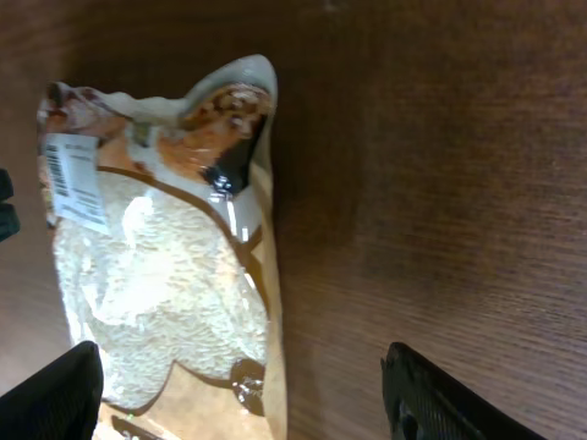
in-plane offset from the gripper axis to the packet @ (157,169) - left 2.7 cm; up 3.1 cm
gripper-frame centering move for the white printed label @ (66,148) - left 7.0 cm; up 3.1 cm
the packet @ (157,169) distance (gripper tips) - 6.9 cm
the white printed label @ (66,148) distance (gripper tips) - 11.4 cm
